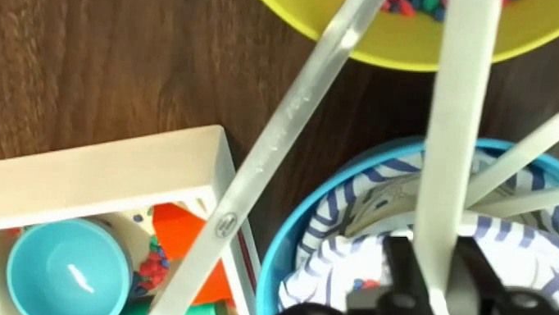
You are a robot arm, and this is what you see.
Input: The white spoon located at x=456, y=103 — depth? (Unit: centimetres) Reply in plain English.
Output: The white spoon located at x=456, y=103 lies at roughly 14.0 cm from the camera.
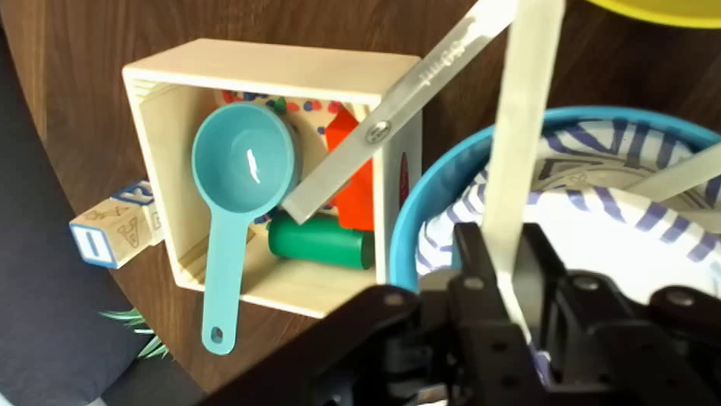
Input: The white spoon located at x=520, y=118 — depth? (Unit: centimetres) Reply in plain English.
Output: The white spoon located at x=520, y=118 lies at roughly 13.9 cm from the camera.
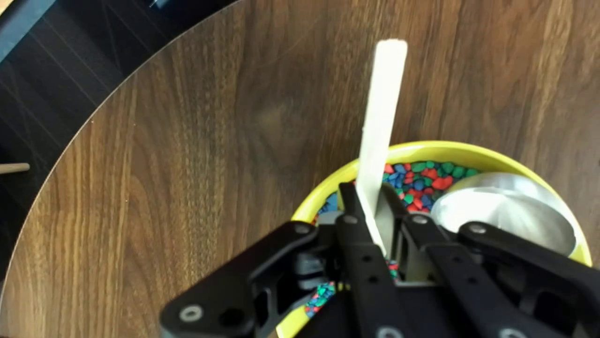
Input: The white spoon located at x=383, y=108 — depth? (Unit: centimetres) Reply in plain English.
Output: The white spoon located at x=383, y=108 lies at roughly 13.8 cm from the camera.
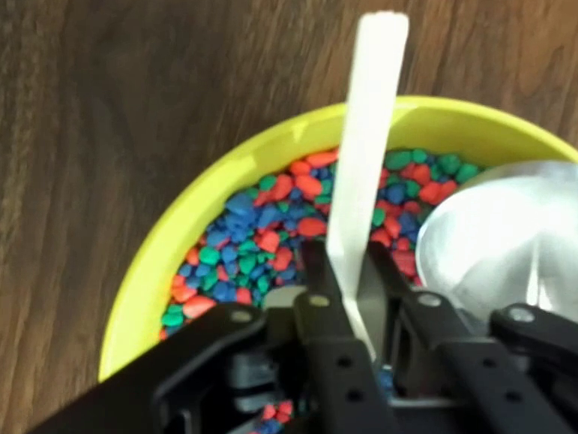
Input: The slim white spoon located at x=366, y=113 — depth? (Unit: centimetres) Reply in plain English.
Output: The slim white spoon located at x=366, y=113 lies at roughly 13.8 cm from the camera.
